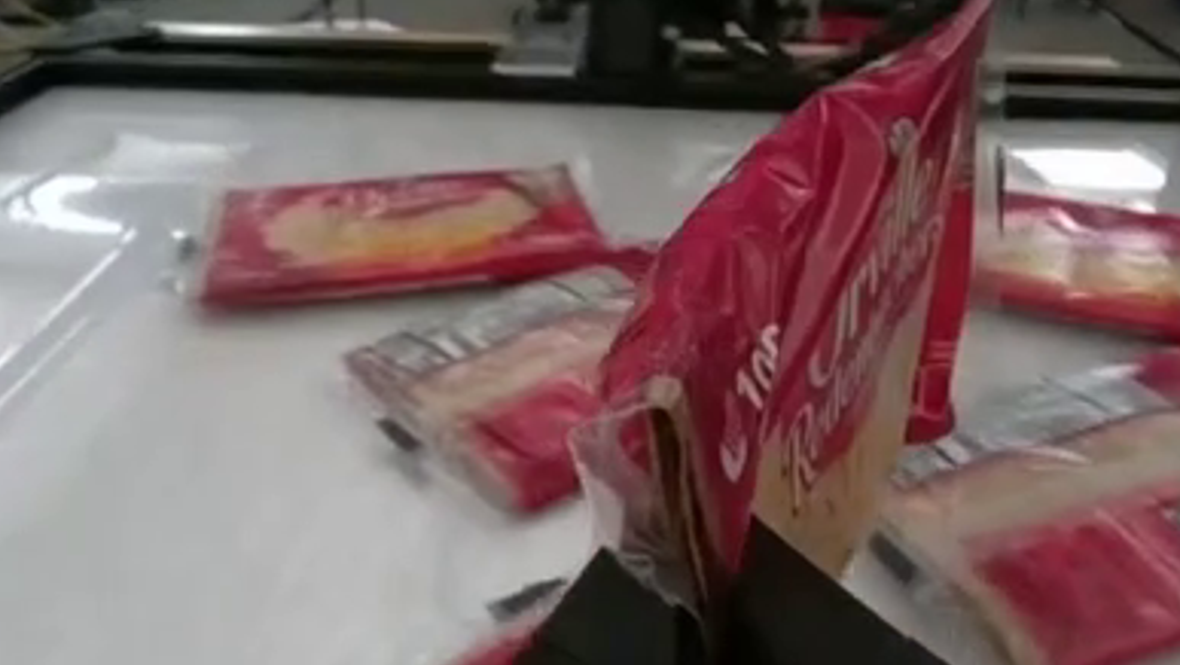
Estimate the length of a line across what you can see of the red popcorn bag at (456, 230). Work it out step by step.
Real size ≈ 15.9 cm
Edges: (204, 251), (594, 220)
Size in pixels = sqrt((594 - 204)^2 + (251 - 220)^2) = 391 px
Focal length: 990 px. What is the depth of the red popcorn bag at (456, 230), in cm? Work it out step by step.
Depth = focal length * real size / size in pixels = 990 * 15.9 / 391 = 40.3 cm
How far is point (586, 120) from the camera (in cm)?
58.0
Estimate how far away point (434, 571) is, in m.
0.26
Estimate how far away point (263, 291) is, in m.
0.38
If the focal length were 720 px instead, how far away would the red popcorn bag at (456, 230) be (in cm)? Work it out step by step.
Depth = focal length * real size / size in pixels = 720 * 15.9 / 391 = 29.3 cm
